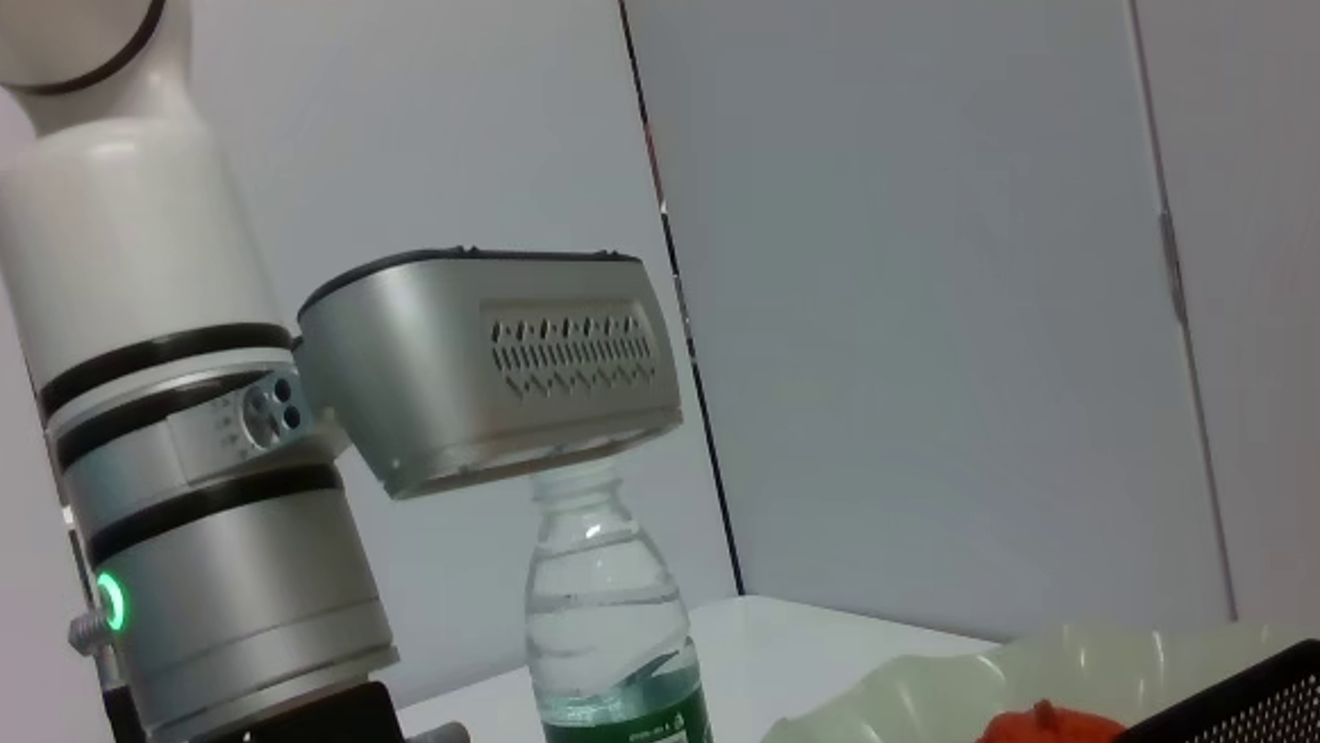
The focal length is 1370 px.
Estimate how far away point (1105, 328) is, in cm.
63.5
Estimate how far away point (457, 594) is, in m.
0.890
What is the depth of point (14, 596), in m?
0.781
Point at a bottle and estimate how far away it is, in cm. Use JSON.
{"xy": [610, 646], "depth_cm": 47.8}
